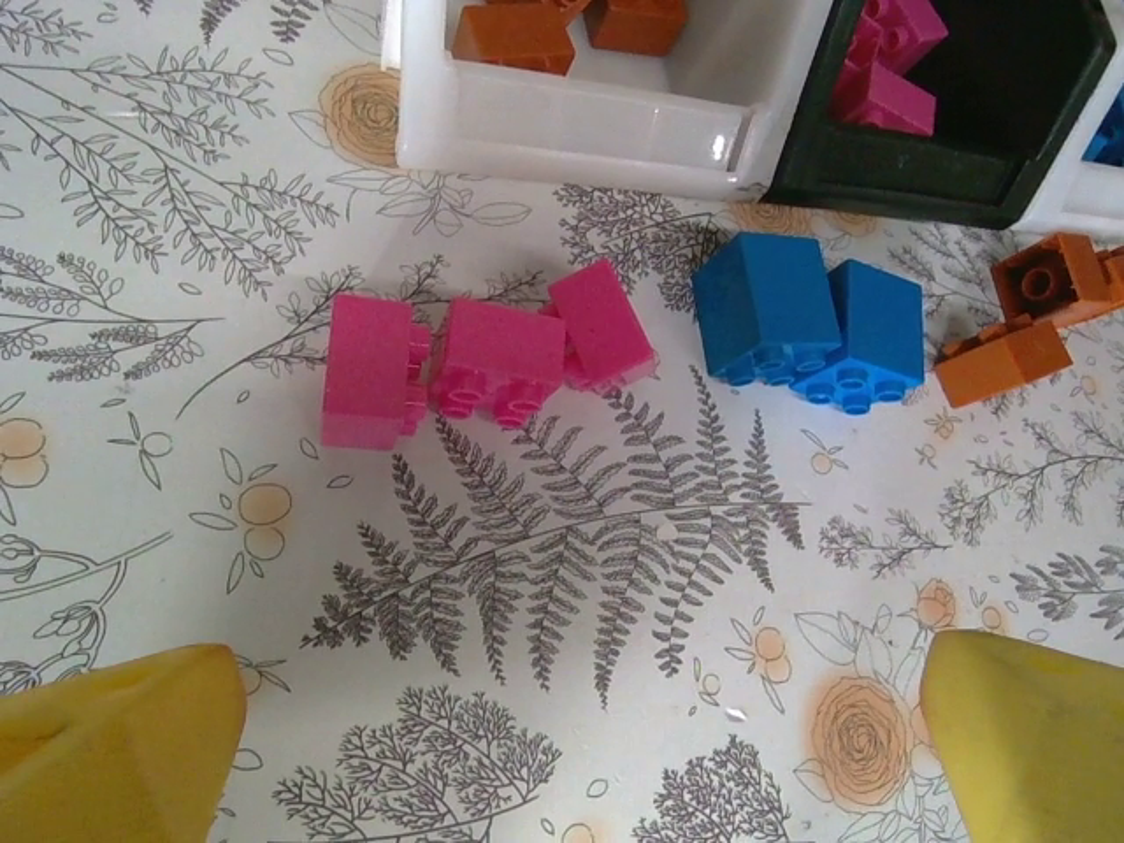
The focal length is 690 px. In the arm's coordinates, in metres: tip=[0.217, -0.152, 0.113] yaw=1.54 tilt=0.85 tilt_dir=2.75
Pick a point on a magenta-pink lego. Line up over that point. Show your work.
Magenta-pink lego: at (610, 355)
Going straight down, the gripper lands at: (443, 665)
Error right in the picture ≈ 0.036 m
Error up in the picture ≈ 0.080 m
Picture right, in the arm's axes = (cos(yaw), sin(yaw)) = (cos(1.54), sin(1.54)) = (0.031, 1.000)
Picture up, in the arm's axes = (-sin(yaw), cos(yaw)) = (-1.000, 0.031)
Move = error right * picture right + error up * picture up = 0.036 * (0.031, 1.000) + 0.080 * (-1.000, 0.031) = (-0.079, 0.038) m
Goal = tip + move = (0.217, -0.152) + (-0.079, 0.038) = (0.138, -0.114) m
Length of the move = sqrt((-0.079)^2 + 0.038^2) = 0.088 m
Lined up before the move (within 0.02 m)? 0.088 >= 0.02, so no
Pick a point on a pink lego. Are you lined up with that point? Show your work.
Pink lego: at (376, 350)
Going straight down, the gripper lands at: (443, 665)
Error right in the picture ≈ -0.026 m
Error up in the picture ≈ 0.073 m
Picture right, in the arm's axes = (cos(yaw), sin(yaw)) = (cos(1.54), sin(1.54)) = (0.031, 1.000)
Picture up, in the arm's axes = (-sin(yaw), cos(yaw)) = (-1.000, 0.031)
Move = error right * picture right + error up * picture up = -0.026 * (0.031, 1.000) + 0.073 * (-1.000, 0.031) = (-0.074, -0.024) m
Goal = tip + move = (0.217, -0.152) + (-0.074, -0.024) = (0.143, -0.176) m
Length of the move = sqrt((-0.074)^2 + (-0.024)^2) = 0.078 m
Lined up (within 0.02 m)? 0.078 >= 0.02, so no
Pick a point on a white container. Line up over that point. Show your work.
White container: at (692, 122)
Going straight down, the gripper lands at: (443, 665)
Error right in the picture ≈ 0.059 m
Error up in the picture ≈ 0.156 m
Picture right, in the arm's axes = (cos(yaw), sin(yaw)) = (cos(1.54), sin(1.54)) = (0.031, 1.000)
Picture up, in the arm's axes = (-sin(yaw), cos(yaw)) = (-1.000, 0.031)
Move = error right * picture right + error up * picture up = 0.059 * (0.031, 1.000) + 0.156 * (-1.000, 0.031) = (-0.154, 0.064) m
Goal = tip + move = (0.217, -0.152) + (-0.154, 0.064) = (0.063, -0.088) m
Length of the move = sqrt((-0.154)^2 + 0.064^2) = 0.167 m
Lined up before the move (within 0.02 m)? 0.167 >= 0.02, so no
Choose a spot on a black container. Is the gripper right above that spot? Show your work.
Black container: at (1015, 69)
Going straight down, the gripper lands at: (443, 665)
Error right in the picture ≈ 0.197 m
Error up in the picture ≈ 0.210 m
Picture right, in the arm's axes = (cos(yaw), sin(yaw)) = (cos(1.54), sin(1.54)) = (0.031, 1.000)
Picture up, in the arm's axes = (-sin(yaw), cos(yaw)) = (-1.000, 0.031)
Move = error right * picture right + error up * picture up = 0.197 * (0.031, 1.000) + 0.210 * (-1.000, 0.031) = (-0.204, 0.204) m
Goal = tip + move = (0.217, -0.152) + (-0.204, 0.204) = (0.013, 0.052) m
Length of the move = sqrt((-0.204)^2 + 0.204^2) = 0.288 m
Lined up (within 0.02 m)? 0.288 >= 0.02, so no
